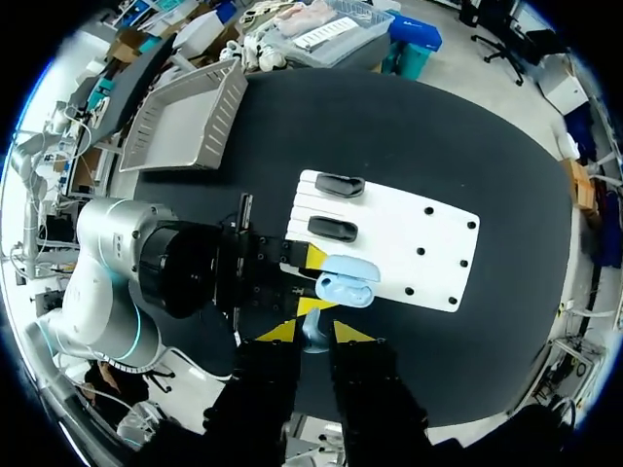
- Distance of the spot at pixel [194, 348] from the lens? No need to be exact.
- 37 centimetres
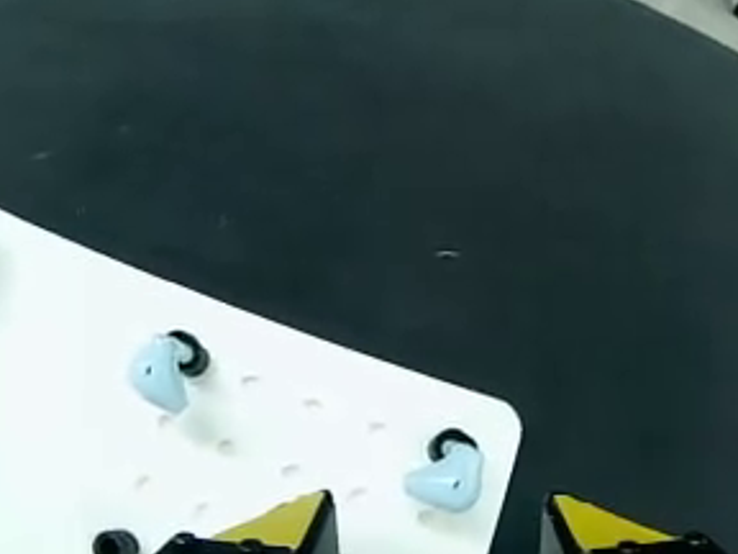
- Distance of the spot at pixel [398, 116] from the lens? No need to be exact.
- 20 centimetres
